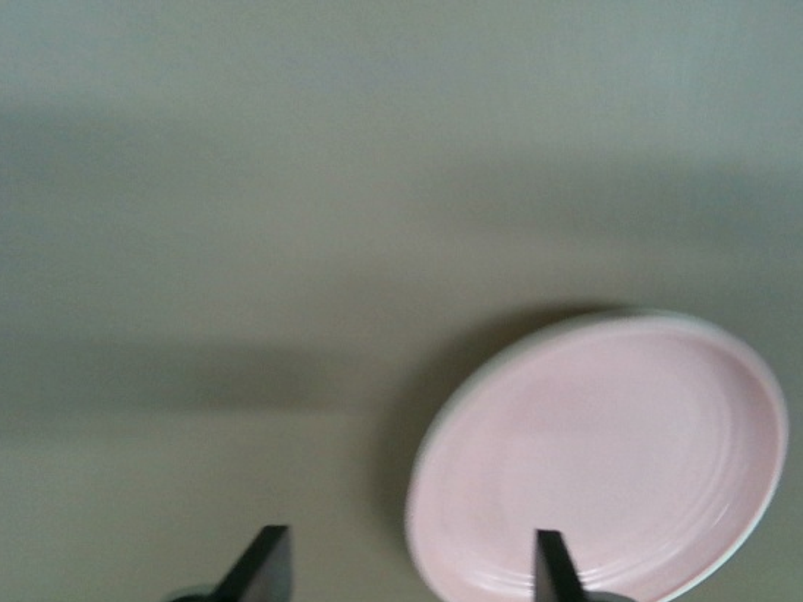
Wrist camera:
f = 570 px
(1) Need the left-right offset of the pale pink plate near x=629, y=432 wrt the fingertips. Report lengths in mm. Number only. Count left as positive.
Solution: -105
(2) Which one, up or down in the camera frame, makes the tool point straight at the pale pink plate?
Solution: up
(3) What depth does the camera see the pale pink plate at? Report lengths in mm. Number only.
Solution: 294
